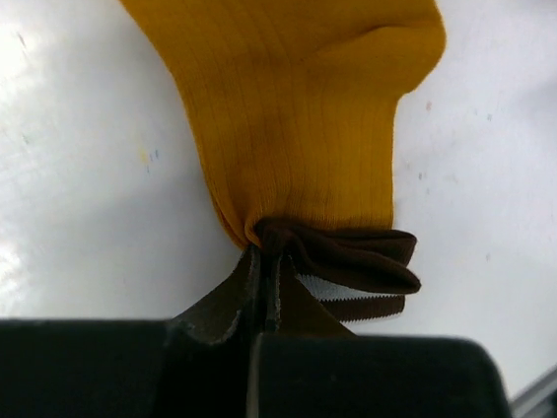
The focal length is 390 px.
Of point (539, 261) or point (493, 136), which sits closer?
point (493, 136)

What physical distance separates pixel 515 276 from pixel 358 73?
17.4 cm

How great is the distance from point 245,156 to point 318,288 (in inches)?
2.37

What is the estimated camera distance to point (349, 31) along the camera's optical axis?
0.438ft

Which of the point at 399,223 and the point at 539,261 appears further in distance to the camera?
the point at 539,261

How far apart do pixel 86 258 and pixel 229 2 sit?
0.313ft

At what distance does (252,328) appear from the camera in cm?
7.7

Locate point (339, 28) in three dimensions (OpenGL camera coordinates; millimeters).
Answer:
(21, 62, -132)

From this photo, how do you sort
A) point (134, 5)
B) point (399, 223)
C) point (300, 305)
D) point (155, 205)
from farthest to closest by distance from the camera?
point (399, 223), point (155, 205), point (134, 5), point (300, 305)

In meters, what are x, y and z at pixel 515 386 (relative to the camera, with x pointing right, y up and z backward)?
(0.172, -0.130, -0.274)

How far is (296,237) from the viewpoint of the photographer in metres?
0.142

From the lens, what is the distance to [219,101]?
0.129m

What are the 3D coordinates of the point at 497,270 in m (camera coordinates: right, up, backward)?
(0.128, -0.036, -0.222)

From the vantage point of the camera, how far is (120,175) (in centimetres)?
12.7

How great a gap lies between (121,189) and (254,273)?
0.054 metres

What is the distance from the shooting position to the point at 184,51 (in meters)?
0.121

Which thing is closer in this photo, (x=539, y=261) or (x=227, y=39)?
(x=227, y=39)

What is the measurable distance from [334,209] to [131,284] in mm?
81

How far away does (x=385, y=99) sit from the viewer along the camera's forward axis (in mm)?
150

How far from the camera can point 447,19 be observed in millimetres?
157

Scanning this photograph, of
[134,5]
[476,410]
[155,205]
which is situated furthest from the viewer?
[155,205]

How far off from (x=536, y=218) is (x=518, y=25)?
11.1 centimetres

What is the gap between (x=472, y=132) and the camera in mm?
181
